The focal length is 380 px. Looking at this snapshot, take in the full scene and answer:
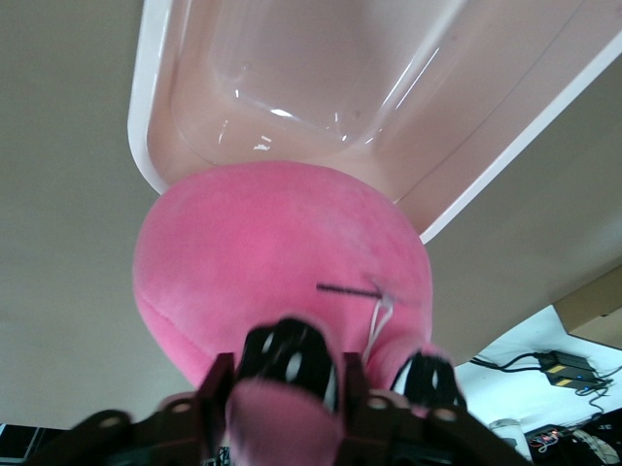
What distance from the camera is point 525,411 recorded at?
1.04 metres

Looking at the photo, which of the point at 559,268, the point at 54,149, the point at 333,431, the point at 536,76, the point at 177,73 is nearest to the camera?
the point at 333,431

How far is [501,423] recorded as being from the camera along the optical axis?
1106mm

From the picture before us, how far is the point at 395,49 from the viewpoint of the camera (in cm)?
33.3

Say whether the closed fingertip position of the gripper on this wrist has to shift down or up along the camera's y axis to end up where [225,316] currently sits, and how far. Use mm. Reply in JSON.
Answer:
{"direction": "up", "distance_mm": 22}

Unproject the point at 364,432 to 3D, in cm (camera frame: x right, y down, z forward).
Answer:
(1.3, 5.2, 9.8)

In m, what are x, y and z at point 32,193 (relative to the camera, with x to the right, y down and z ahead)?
(-0.328, -0.048, 0.435)

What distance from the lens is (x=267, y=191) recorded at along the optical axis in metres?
0.21

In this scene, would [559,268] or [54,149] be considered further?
[559,268]

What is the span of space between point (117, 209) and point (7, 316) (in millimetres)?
340

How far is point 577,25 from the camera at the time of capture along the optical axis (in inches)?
9.38

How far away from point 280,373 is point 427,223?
20.6cm

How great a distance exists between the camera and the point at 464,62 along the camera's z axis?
0.34 metres

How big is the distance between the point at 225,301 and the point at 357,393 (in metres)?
0.08

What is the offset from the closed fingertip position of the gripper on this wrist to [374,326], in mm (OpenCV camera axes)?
(40, -15, 17)

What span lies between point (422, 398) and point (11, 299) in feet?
2.17

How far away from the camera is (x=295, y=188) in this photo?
211 millimetres

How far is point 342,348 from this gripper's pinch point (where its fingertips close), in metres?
0.03

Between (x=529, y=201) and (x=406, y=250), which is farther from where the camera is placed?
(x=529, y=201)

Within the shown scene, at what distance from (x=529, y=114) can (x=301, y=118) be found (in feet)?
0.66

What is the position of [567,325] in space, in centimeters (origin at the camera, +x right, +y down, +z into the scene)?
(41.9, 15.1, 61.6)

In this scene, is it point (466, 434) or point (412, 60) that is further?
point (412, 60)

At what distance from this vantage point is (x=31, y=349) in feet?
2.25

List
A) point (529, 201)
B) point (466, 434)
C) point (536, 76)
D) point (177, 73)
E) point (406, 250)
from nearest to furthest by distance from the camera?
point (466, 434)
point (406, 250)
point (536, 76)
point (177, 73)
point (529, 201)

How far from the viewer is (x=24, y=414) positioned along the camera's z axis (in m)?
0.89

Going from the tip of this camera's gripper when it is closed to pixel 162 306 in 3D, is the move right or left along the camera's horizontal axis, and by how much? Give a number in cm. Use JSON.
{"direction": "left", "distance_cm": 6.2}
